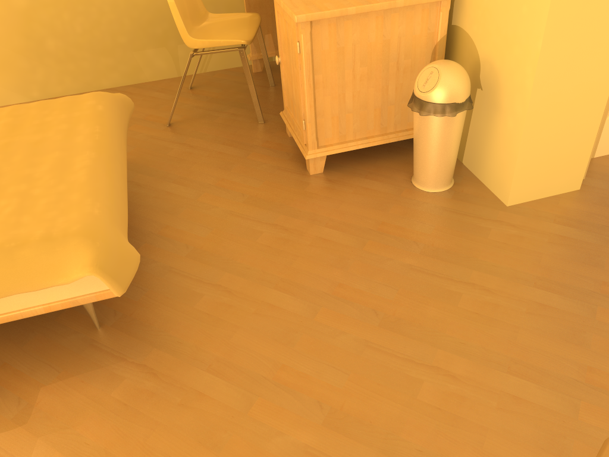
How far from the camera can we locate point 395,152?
2.54m

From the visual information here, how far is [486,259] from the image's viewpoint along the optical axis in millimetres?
1907

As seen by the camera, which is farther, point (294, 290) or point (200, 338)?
point (294, 290)

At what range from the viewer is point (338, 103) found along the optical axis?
7.46 feet

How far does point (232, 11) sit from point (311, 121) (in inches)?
58.4

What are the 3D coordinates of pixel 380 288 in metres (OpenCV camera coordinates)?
(0.26, 0.21, 1.82)

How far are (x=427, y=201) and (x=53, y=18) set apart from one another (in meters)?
2.44

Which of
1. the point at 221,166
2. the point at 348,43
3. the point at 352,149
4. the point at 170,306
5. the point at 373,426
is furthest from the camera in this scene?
the point at 221,166

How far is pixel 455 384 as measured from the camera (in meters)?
1.51

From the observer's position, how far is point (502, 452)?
52.8 inches

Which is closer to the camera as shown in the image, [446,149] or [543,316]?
[543,316]

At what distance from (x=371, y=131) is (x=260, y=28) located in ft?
3.65

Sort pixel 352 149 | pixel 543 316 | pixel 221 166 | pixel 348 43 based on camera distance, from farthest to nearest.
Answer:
pixel 221 166
pixel 352 149
pixel 348 43
pixel 543 316

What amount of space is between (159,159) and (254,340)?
51.4 inches

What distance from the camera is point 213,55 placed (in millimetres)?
3459

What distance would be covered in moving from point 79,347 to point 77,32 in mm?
2226

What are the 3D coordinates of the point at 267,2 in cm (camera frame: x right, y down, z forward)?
(-22, -137, 320)

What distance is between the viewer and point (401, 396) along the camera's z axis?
1486mm

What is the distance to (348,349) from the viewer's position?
64.1 inches

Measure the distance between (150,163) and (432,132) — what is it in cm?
137

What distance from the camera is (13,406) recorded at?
1.54 meters

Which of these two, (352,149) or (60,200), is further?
(352,149)

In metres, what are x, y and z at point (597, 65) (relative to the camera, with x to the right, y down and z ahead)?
(1.03, -0.57, 1.85)
